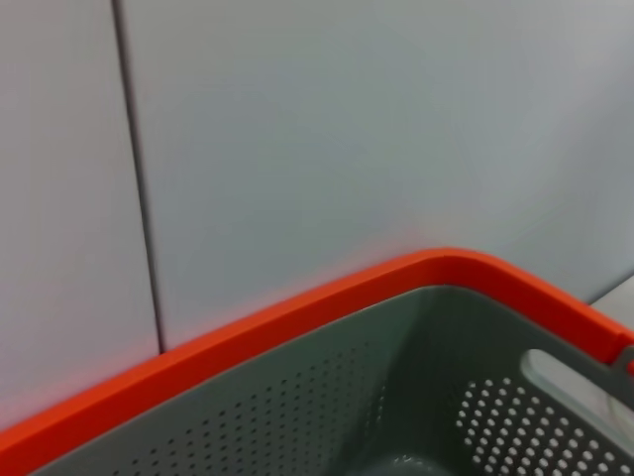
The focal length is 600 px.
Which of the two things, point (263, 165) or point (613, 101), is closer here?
point (263, 165)

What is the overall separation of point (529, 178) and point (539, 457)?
191 mm

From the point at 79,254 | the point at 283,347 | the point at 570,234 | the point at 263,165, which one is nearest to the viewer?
the point at 79,254

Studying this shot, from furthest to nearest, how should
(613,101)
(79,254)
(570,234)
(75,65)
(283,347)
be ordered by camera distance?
(570,234) → (613,101) → (283,347) → (79,254) → (75,65)

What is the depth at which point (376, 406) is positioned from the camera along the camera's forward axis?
43.2 centimetres

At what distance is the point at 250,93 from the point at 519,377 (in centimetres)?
24.7

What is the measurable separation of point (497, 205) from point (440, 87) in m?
0.133

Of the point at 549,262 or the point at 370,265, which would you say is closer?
the point at 370,265

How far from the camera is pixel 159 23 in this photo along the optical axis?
0.217 meters

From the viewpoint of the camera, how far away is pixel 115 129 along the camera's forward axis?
0.226 m

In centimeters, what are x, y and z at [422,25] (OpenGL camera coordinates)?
(5.5, 10.6, -29.8)

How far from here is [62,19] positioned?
0.647 feet

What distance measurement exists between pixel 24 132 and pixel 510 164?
31.2cm

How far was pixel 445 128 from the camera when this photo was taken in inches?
13.68

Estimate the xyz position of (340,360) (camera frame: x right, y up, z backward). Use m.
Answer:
(0.019, -0.074, -0.377)

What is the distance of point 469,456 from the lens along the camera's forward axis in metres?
0.438

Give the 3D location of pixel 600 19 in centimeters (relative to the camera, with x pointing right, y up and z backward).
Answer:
(18.9, 14.5, -39.7)

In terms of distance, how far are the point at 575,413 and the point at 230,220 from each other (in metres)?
0.234

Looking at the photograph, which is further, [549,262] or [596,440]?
[549,262]

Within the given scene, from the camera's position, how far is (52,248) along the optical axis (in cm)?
23.5

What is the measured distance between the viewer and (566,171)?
18.44 inches

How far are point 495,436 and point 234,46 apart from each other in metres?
0.312

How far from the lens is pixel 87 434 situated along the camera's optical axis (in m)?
0.280
